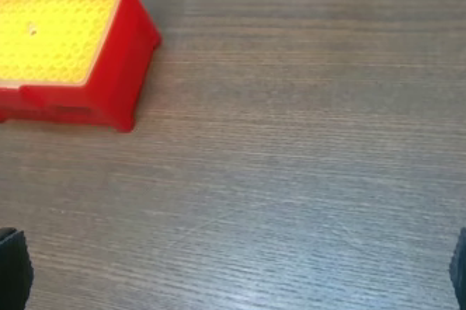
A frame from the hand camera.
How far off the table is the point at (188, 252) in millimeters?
Approx. 0mm

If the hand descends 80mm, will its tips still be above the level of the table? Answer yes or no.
Yes

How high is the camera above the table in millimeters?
Approx. 256mm

